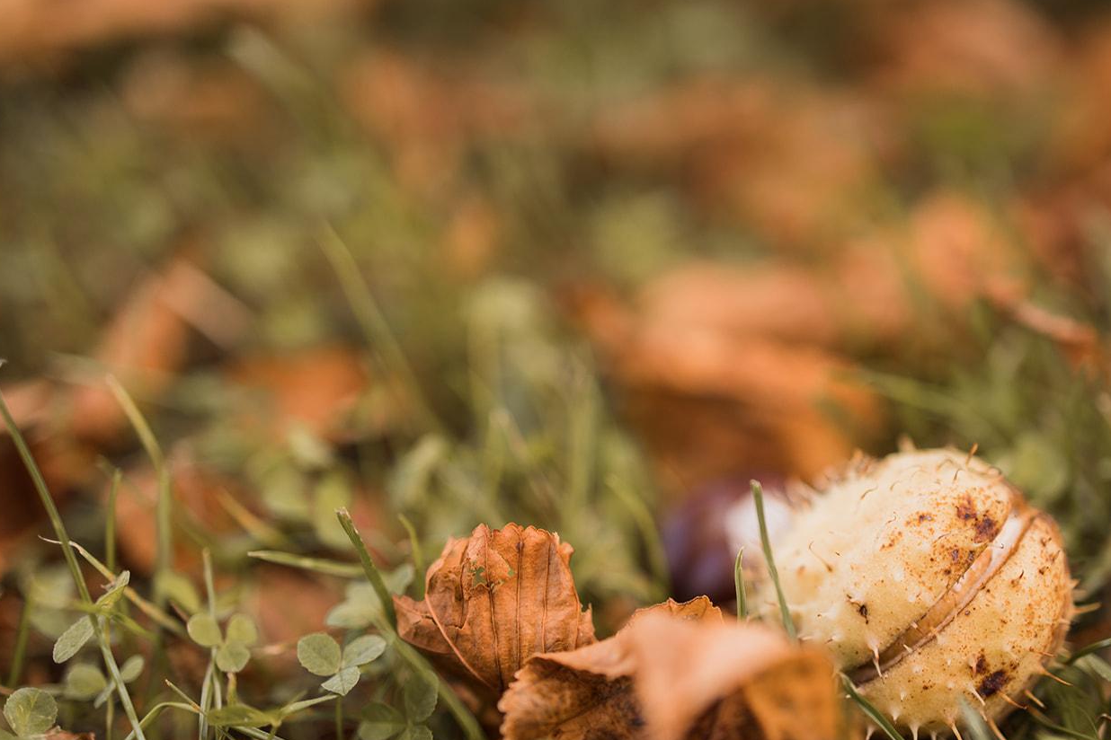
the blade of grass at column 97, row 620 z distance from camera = 20.7 centimetres
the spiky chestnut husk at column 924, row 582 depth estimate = 19.4 centimetres
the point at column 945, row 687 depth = 19.3 centimetres
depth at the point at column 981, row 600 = 19.3 centimetres
